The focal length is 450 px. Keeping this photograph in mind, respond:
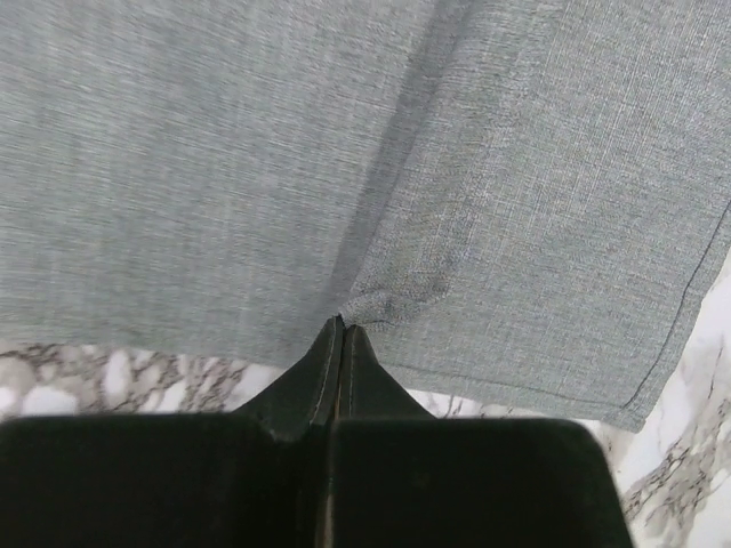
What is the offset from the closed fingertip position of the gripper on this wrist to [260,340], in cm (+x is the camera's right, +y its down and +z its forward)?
(-3.7, 0.6, 3.0)

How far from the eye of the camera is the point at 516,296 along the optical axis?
0.592ft

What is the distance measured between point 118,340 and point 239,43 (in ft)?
0.390

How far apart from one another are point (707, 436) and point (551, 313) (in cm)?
11.5

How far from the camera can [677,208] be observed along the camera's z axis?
0.578ft

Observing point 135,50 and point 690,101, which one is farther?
point 690,101

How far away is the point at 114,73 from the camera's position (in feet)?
0.469

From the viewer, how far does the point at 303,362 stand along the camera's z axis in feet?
0.349

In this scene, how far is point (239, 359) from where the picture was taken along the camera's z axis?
0.181 metres

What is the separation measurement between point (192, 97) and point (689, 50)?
0.573 ft

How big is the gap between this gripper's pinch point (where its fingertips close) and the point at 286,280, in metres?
0.039

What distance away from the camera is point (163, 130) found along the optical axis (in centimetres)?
15.0

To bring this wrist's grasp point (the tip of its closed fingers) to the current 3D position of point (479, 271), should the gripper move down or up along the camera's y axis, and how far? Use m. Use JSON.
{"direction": "up", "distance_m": 0.022}

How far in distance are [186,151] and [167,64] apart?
1.08 inches

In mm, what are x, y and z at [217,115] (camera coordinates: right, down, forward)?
(-51, -55, 150)

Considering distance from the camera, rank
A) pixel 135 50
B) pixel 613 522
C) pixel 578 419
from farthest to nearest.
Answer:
pixel 578 419 → pixel 135 50 → pixel 613 522

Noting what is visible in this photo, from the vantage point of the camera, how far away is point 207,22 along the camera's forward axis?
14.1 cm

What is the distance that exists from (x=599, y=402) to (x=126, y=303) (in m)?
0.205

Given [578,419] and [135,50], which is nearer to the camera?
[135,50]

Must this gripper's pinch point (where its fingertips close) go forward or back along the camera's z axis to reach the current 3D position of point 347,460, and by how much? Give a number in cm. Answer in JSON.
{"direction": "back", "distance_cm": 11.7}

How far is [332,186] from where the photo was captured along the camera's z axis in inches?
6.34

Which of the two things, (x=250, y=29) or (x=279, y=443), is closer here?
(x=279, y=443)

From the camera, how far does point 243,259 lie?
16.8 cm

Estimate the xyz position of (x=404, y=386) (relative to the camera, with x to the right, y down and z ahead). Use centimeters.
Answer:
(1.5, 4.6, 19.0)

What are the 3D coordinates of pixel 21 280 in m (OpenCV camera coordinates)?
(-0.127, 0.000, 0.161)

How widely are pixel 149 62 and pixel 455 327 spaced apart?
14.4 centimetres

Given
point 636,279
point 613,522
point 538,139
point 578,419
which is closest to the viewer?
point 613,522
